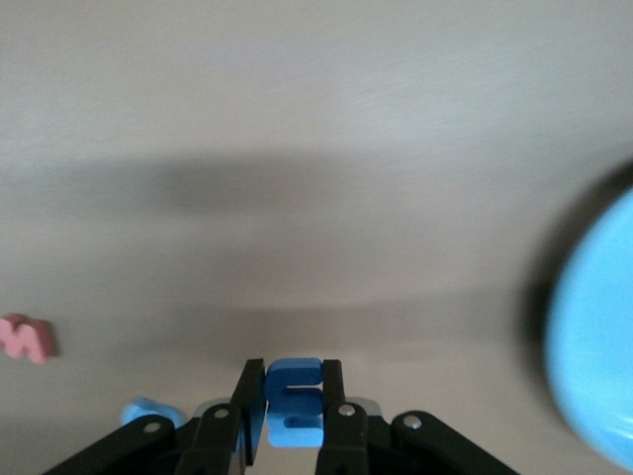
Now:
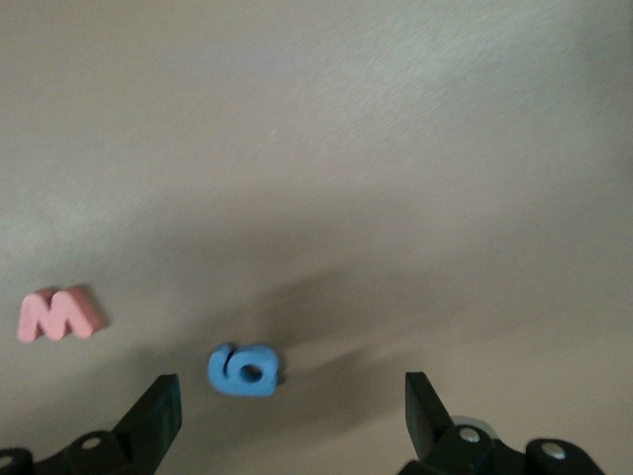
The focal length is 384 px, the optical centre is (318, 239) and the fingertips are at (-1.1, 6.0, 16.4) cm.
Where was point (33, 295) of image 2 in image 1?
[3, 319]
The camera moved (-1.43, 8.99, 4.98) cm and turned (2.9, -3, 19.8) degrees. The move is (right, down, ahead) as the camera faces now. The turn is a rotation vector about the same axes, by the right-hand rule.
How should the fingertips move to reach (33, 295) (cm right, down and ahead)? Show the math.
Match in image 1: (3, 319)
Lens distortion: small
With the camera's turn undone = (3, 319) rotated by (-2.9, 3, -19.8) degrees = (77, 433)
Disparity in y = 433 − 295 = 138 px
Pixels from centre = 433 − 239 = 194 px
Depth = (focal length × move down − pixels from centre × move ahead) ÷ disparity = (384 × 8.99 − 194 × 4.98) ÷ 138 = (3452.16 − 966.12) ÷ 138 = 2486.04 ÷ 138 = 18.0 cm
Right of the camera ≈ -13.6 cm
Down from the camera ≈ 2.7 cm
Offset = (right, down, depth) − fingertips = (-13.6, 2.7, 18.0) − (-1.1, 6.0, 16.4) = (-12.5, -3.3, 1.6) cm
Between the fingers? no
